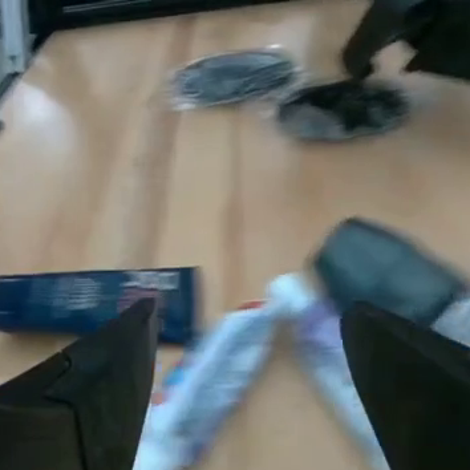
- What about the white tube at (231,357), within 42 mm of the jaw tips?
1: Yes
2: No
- 2
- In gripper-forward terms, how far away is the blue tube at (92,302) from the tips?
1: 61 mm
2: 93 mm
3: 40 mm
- 2
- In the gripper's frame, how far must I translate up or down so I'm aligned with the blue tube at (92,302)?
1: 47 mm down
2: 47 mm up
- 1
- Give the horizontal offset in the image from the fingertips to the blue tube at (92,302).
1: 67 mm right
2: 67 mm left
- 2
